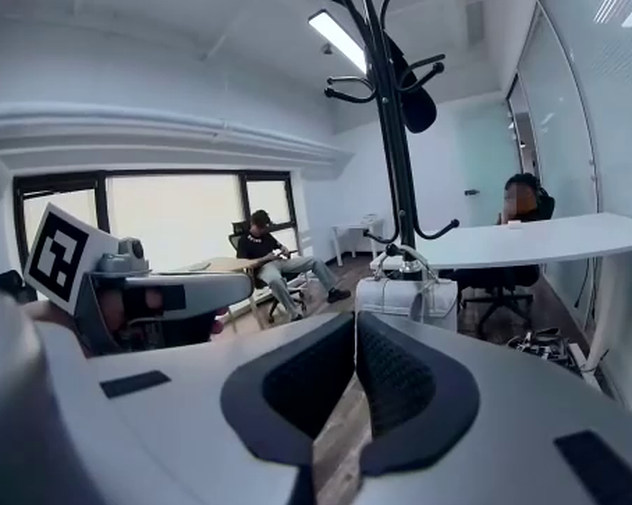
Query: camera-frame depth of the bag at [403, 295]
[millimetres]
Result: 360mm
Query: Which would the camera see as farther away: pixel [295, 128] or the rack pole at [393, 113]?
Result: pixel [295, 128]
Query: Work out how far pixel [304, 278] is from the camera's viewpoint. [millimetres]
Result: 3059mm
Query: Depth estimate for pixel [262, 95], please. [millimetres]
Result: 2510mm
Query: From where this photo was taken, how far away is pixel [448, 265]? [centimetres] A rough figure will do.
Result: 57cm
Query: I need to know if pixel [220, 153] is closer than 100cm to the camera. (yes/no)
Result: no
